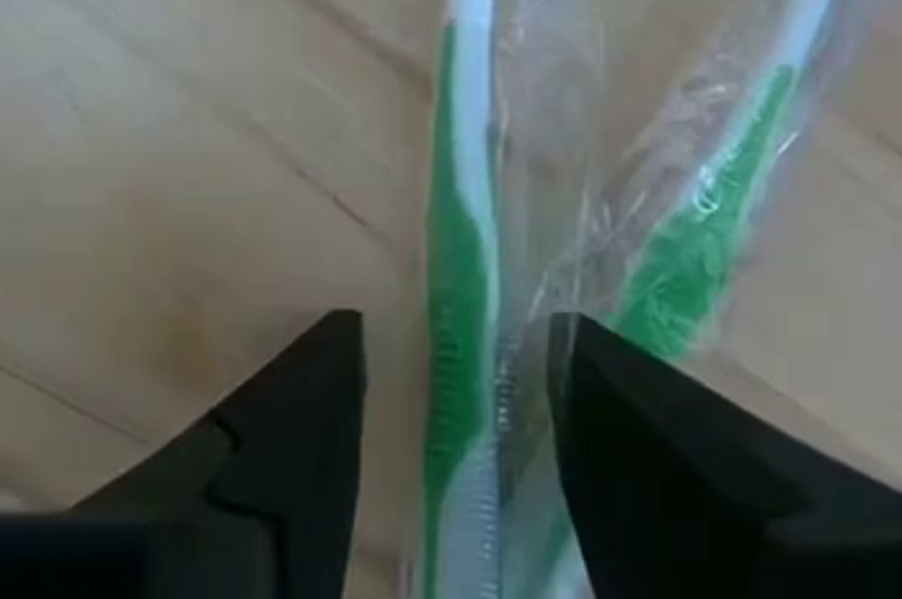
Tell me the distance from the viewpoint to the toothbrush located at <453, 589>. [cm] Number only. 10.7
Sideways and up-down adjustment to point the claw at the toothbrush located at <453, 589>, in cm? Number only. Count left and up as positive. [0.0, -2.9]
